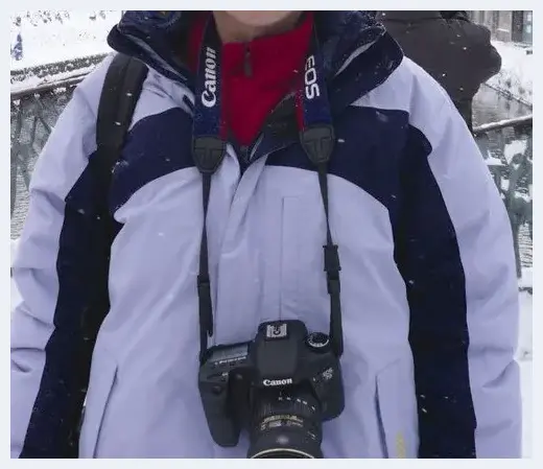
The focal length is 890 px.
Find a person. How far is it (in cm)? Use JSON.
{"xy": [265, 253], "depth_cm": 93.7}
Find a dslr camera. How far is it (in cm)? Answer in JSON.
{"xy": [273, 391], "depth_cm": 92.8}
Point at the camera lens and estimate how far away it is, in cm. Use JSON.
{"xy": [285, 424], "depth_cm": 89.5}
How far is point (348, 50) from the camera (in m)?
0.957
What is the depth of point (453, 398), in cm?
99.8
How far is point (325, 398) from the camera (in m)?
0.931
